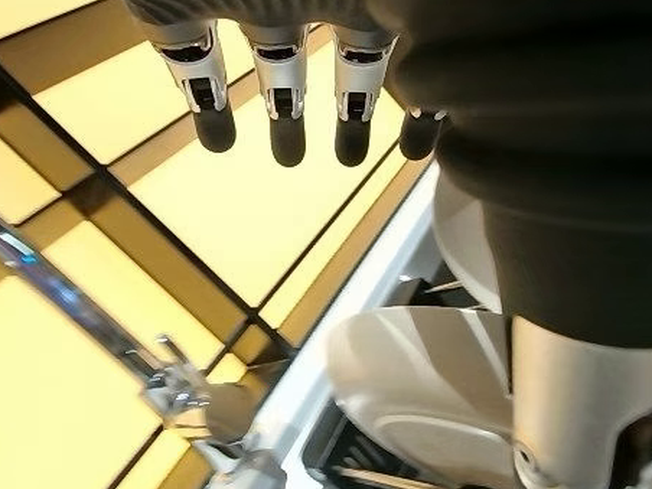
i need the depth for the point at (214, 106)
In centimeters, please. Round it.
16

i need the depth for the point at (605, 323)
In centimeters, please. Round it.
7

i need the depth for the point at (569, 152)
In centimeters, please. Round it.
6

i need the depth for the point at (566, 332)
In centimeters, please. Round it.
7

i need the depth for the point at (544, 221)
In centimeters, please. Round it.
6

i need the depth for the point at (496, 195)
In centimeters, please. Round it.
6

